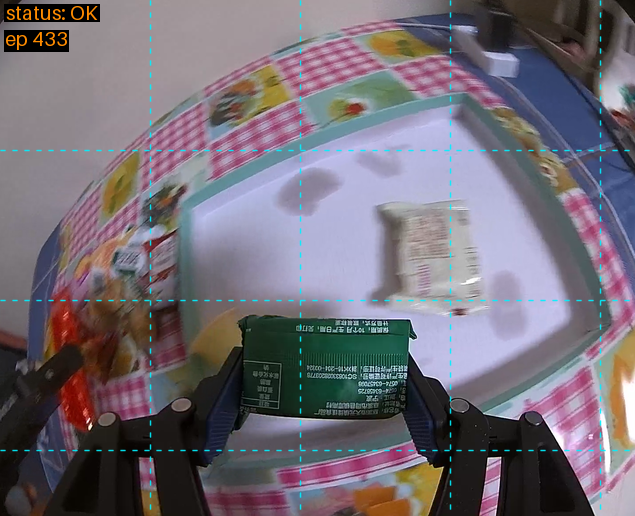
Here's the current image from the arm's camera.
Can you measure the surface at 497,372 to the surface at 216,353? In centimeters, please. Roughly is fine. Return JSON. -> {"value_cm": 19}
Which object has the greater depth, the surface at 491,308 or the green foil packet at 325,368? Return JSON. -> {"value": "surface at 491,308"}
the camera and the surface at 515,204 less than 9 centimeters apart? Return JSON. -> {"value": false}
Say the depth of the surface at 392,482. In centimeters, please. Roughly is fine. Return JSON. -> {"value_cm": 13}
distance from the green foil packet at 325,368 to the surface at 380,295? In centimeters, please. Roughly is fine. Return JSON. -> {"value_cm": 10}
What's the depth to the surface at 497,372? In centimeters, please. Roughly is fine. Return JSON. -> {"value_cm": 14}
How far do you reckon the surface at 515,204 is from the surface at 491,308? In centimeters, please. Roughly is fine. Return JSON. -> {"value_cm": 9}
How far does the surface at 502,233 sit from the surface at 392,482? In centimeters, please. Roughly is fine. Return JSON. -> {"value_cm": 19}
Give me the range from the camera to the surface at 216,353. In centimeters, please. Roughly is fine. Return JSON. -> {"value_cm": 16}
